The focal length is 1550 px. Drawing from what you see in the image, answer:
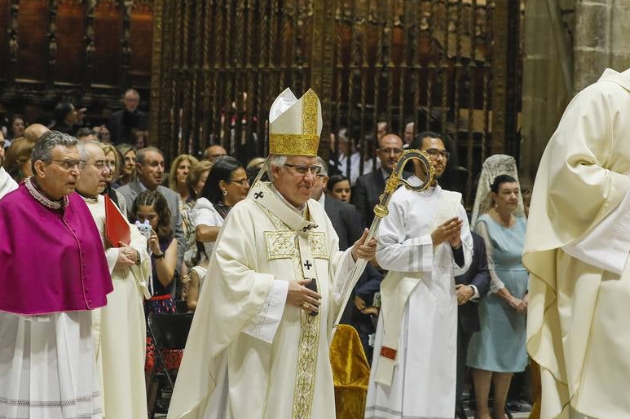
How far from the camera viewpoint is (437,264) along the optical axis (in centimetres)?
828

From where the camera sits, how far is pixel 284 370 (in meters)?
5.71

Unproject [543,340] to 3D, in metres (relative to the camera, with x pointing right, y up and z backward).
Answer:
(0.90, -0.52, -6.15)

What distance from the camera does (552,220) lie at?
20.2 ft

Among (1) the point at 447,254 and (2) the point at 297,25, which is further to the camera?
(2) the point at 297,25

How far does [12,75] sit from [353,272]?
1097cm

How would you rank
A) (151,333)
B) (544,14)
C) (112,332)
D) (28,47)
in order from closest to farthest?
(112,332), (151,333), (544,14), (28,47)

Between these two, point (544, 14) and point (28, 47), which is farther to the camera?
point (28, 47)

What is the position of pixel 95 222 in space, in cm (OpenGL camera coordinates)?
(-96, -6, -682)

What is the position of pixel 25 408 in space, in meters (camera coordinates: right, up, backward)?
(-1.10, -0.76, -5.90)

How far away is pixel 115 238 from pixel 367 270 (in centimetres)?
273

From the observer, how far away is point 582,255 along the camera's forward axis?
5995 millimetres

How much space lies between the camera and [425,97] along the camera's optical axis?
38.4ft

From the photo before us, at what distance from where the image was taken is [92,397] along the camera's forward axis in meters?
6.09

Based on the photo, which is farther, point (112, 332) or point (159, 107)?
point (159, 107)

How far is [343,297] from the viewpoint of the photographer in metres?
5.96

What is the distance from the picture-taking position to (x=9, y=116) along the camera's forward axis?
16.2m

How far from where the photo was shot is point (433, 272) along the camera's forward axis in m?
8.25

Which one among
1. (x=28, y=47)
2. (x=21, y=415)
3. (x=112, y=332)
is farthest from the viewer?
(x=28, y=47)

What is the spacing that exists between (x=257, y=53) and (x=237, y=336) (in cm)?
675

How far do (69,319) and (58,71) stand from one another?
10948 millimetres

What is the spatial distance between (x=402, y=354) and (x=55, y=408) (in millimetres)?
2625

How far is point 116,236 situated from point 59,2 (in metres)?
9.60
